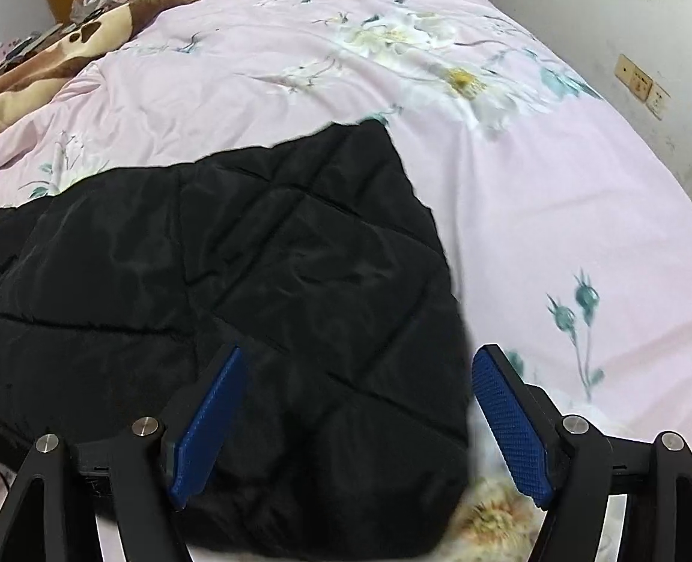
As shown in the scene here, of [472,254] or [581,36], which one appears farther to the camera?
[581,36]

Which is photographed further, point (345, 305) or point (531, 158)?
point (531, 158)

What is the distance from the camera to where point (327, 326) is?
16.6 cm

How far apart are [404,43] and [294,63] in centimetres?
16.1

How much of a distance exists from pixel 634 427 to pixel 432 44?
461 millimetres

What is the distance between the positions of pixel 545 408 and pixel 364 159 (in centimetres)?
16.1

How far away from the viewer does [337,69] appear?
0.427 meters

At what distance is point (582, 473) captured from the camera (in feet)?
0.180

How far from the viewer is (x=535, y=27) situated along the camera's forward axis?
121.6cm

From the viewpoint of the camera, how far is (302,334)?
0.167 m

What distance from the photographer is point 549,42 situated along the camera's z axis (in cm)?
116.2

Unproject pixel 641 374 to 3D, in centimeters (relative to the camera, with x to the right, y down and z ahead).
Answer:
(19.2, 6.6, 17.9)

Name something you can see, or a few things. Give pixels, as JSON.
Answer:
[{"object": "white wall", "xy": [661, 3]}]

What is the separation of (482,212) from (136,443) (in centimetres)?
27.3

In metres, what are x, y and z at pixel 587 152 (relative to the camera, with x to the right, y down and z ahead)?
(0.217, -0.111, 0.265)

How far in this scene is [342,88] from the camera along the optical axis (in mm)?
405

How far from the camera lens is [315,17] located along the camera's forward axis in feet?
1.861

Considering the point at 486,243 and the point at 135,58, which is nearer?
the point at 486,243
